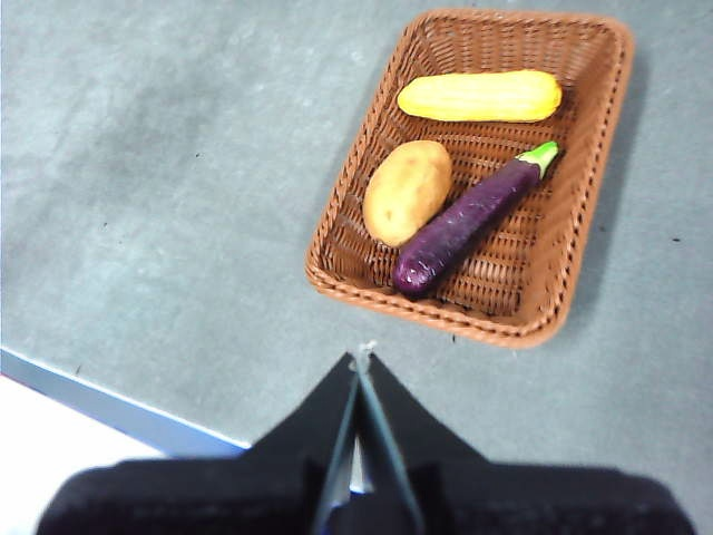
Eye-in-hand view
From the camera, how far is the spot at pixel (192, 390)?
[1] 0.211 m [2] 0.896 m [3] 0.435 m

[3]

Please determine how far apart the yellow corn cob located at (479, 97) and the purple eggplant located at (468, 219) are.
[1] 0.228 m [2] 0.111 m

[2]

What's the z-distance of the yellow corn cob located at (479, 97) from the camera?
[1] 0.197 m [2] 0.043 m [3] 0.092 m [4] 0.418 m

[4]

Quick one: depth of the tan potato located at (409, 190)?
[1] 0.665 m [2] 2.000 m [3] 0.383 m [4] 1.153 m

[3]

